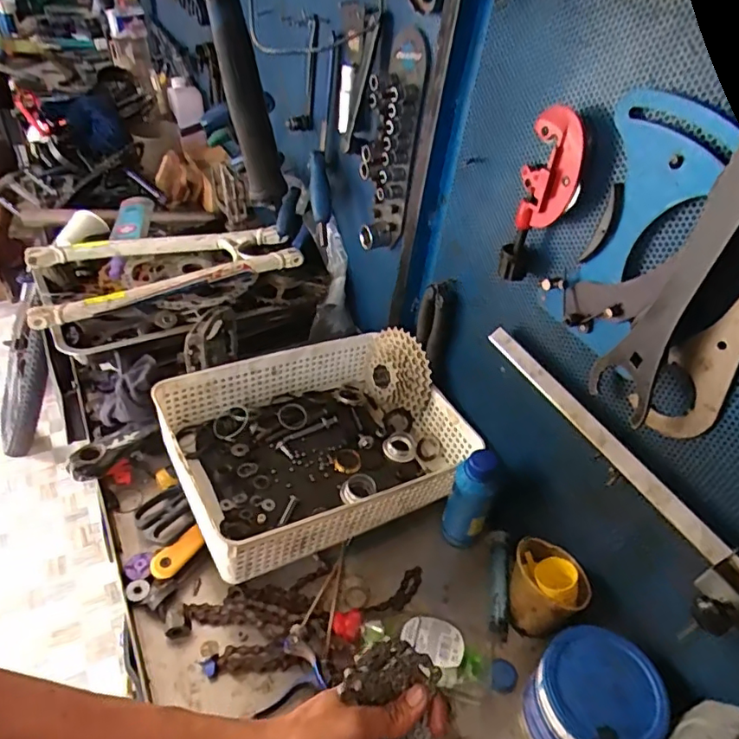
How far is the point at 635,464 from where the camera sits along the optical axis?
0.457 metres

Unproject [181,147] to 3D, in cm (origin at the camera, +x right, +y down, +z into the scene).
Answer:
(-41.5, -49.0, 120.6)

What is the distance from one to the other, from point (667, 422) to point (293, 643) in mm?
401

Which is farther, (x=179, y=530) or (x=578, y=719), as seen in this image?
(x=179, y=530)

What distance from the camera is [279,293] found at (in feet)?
2.800

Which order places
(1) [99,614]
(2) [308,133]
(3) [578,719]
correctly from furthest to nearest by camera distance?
(1) [99,614] > (2) [308,133] > (3) [578,719]

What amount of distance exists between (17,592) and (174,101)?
1307mm

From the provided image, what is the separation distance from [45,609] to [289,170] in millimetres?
1282

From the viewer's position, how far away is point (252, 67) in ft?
1.534

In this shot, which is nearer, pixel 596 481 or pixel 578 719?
pixel 578 719

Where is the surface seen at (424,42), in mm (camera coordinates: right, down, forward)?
(58, -343, 574)

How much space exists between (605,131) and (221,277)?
0.557 m

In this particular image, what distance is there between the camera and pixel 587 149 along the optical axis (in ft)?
1.430

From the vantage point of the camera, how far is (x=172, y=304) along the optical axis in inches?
30.38

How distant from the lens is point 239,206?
0.927 metres

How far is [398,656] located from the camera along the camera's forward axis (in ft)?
1.338

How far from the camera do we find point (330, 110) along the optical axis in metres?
0.781

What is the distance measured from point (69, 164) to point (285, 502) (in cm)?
103.5

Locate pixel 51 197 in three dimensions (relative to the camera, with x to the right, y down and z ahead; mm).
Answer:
(-656, -354, 1128)

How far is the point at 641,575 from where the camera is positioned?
518mm

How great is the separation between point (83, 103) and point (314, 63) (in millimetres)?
608

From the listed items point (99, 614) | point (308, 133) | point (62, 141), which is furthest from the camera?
point (99, 614)

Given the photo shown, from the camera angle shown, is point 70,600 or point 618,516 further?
point 70,600
